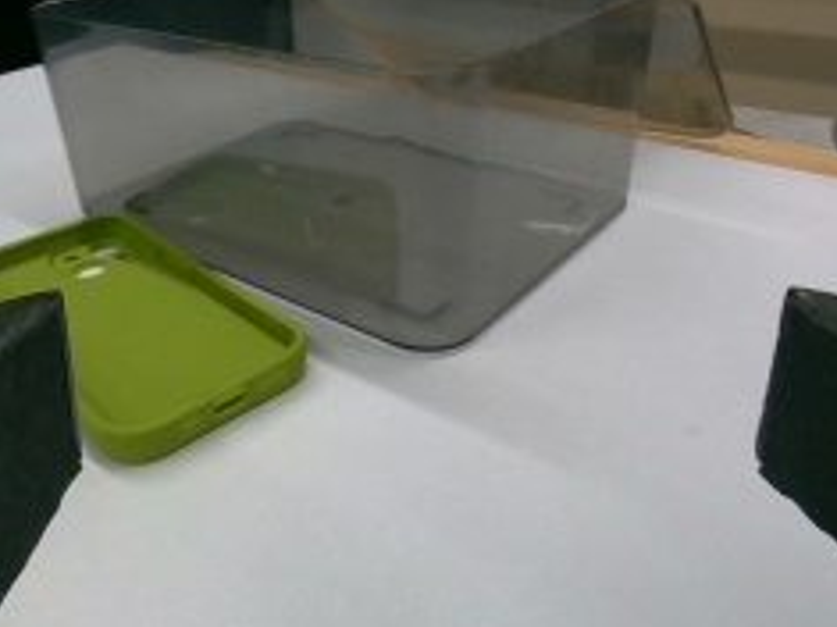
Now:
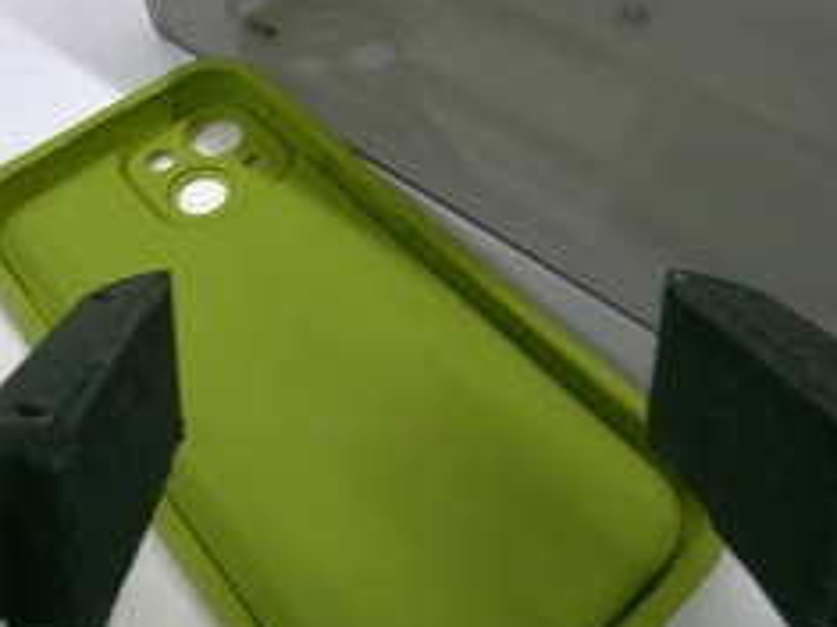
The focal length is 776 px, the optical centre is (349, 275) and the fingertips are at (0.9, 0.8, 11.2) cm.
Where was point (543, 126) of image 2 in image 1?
[280, 242]
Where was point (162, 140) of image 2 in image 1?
[74, 251]
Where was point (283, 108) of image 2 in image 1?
[141, 232]
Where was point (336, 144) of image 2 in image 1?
[168, 245]
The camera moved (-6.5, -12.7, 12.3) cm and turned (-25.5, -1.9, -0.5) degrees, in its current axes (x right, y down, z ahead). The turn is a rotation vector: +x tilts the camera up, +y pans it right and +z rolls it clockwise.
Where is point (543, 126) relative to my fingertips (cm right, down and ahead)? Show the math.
In image 1: (280, 242)
Lens distortion: small
With the camera's turn undone = (280, 242) rotated by (25.5, 1.9, 0.5) degrees = (301, -137)
Disparity in y = -137 - 126 = -263 px
Pixels from centre = -137 - 275 = -412 px
Depth = (focal length * move down - pixels from centre * move ahead) / disparity = (776 * (-12.7) - (-412) * 12.3) / (-263) = (-9855.2 - (-5067.6)) / (-263) = -4787.6 / (-263) = 18.2 cm
Right of the camera = (x - centre x) * depth / focal length = (543 - 349) * 18.2 / 776 = 4.5 cm
Down from the camera = (y - centre y) * depth / focal length = (126 - 275) * 18.2 / 776 = -3.5 cm
Offset = (right, down, depth) - fingertips = (4.5, -3.5, 18.2) - (0.9, 0.8, 11.2) = (3.6, -4.3, 7.0) cm
If I closed now, would that point be between the fingertips? no
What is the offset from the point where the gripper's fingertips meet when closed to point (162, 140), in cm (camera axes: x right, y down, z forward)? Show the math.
In image 1: (74, 251)
Lens distortion: small
With the camera's turn undone = (74, 251) rotated by (25.5, 1.9, 0.5) degrees = (73, -125)
Disparity in y = -125 - 140 = -265 px
Pixels from centre = -125 - 275 = -400 px
Depth = (focal length * move down - pixels from centre * move ahead) / disparity = (776 * (-12.7) - (-400) * 12.3) / (-265) = (-9855.2 - (-4920)) / (-265) = -4935.2 / (-265) = 18.6 cm
Right of the camera = (x - centre x) * depth / focal length = (162 - 349) * 18.6 / 776 = -4.5 cm
Down from the camera = (y - centre y) * depth / focal length = (140 - 275) * 18.6 / 776 = -3.2 cm
Offset = (right, down, depth) - fingertips = (-4.5, -3.2, 18.6) - (0.9, 0.8, 11.2) = (-5.4, -4.0, 7.4) cm
If I closed now, would that point be between the fingertips? no
